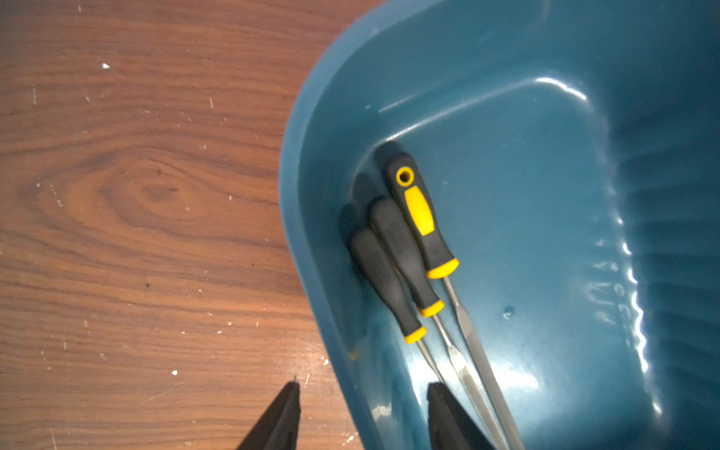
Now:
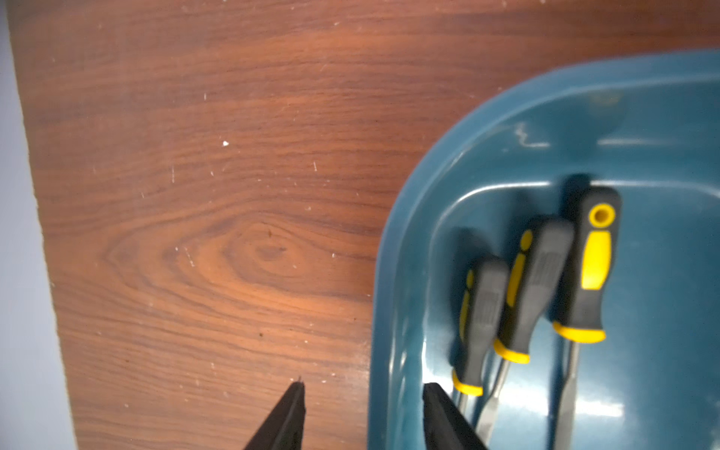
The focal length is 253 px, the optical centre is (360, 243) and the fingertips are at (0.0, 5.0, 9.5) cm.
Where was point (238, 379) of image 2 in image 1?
[119, 337]
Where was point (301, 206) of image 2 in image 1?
[195, 144]
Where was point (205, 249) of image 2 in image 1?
[78, 187]
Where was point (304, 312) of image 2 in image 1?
[198, 259]
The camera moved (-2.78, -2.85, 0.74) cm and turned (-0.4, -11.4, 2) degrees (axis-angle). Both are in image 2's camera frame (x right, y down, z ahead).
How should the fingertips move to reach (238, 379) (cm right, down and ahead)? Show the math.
Match in image 1: (119, 337)
Lens distortion: small
Without the rotation = (119, 337) rotated by (0.4, 11.4, -2) degrees = (204, 328)
Parallax in y = 328 - 379 = -51 px
Pixels from centre = 328 - 243 = 85 px
Depth = (focal length * move down - pixels from centre * move ahead) / parallax = (253 * (-2.85) - 85 * 0.74) / (-51) = (-721.05 - 62.9) / (-51) = -783.95 / (-51) = 15.4 cm
Right of the camera ~ -7.4 cm
Down from the camera ~ 7.7 cm
Offset = (right, down, depth) - fingertips = (-7.4, 7.7, 15.4) - (0.0, 5.0, 9.5) = (-7.4, 2.7, 5.9) cm
Is that point where the fingertips would close? no
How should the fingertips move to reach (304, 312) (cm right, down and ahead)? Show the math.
Match in image 1: (198, 259)
Lens distortion: small
Without the rotation = (198, 259) rotated by (0.4, 11.4, -2) degrees = (262, 260)
Parallax in y = 260 - 312 = -52 px
Pixels from centre = 260 - 243 = 17 px
Depth = (focal length * move down - pixels from centre * move ahead) / parallax = (253 * (-2.85) - 17 * 0.74) / (-52) = (-721.05 - 12.58) / (-52) = -733.63 / (-52) = 14.1 cm
Right of the camera ~ -3.1 cm
Down from the camera ~ 3.6 cm
Offset = (right, down, depth) - fingertips = (-3.1, 3.6, 14.1) - (0.0, 5.0, 9.5) = (-3.1, -1.4, 4.6) cm
Is that point where the fingertips would close? no
